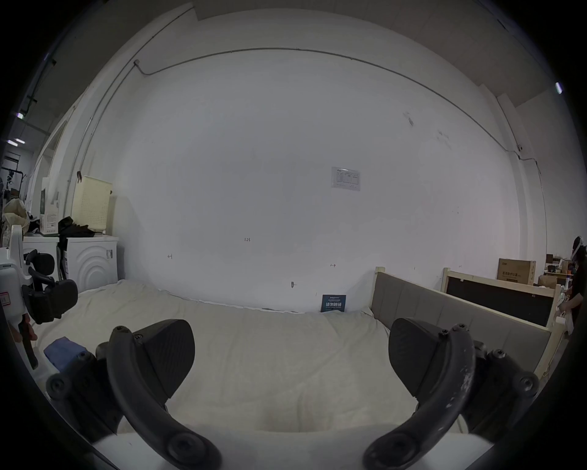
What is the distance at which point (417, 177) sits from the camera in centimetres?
124.8

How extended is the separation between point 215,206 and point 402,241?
147.9cm

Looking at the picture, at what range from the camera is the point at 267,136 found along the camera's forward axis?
1.20 meters

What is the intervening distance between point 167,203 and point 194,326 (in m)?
1.01

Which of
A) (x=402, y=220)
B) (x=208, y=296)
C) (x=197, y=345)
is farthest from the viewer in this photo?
(x=402, y=220)

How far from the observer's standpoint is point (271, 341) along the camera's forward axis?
711 millimetres

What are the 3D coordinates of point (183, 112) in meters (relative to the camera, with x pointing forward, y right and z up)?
(1.169, -1.055, 1.183)

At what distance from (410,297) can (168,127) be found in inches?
89.63

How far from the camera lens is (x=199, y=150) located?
1.17 metres

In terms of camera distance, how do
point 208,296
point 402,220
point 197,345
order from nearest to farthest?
point 197,345 → point 208,296 → point 402,220

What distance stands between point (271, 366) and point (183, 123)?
6.188ft

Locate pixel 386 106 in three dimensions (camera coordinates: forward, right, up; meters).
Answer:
(1.259, 0.924, 1.285)

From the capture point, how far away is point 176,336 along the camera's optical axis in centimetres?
6.6

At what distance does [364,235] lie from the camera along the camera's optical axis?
121.5cm

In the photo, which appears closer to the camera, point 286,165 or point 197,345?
point 197,345

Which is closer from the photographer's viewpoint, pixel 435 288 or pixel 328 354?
pixel 328 354

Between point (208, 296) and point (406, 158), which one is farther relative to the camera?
point (406, 158)

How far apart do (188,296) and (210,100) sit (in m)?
1.73

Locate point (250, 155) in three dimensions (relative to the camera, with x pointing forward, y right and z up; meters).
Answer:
(1.191, -0.326, 0.598)

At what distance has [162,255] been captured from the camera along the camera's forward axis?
3.762ft

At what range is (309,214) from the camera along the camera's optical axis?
1.20 meters

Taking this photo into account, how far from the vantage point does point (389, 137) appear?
1.25 meters

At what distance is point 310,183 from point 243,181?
48.0 centimetres
